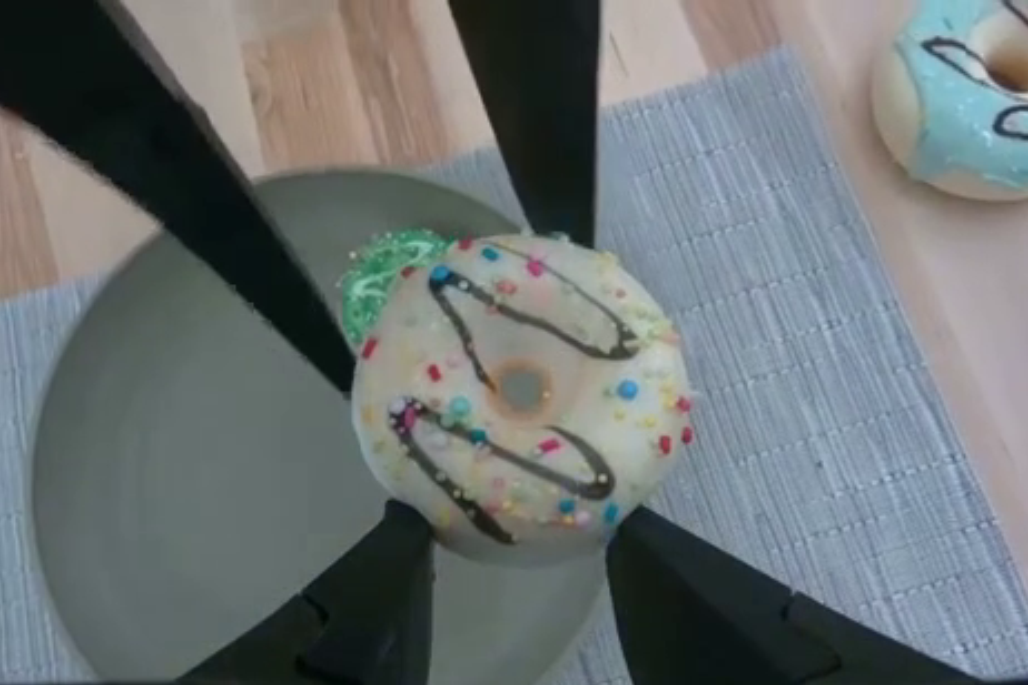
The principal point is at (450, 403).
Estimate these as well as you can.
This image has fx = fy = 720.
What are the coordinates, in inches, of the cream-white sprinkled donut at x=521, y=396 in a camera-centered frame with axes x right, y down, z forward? [0.4, 0.0, 4.0]
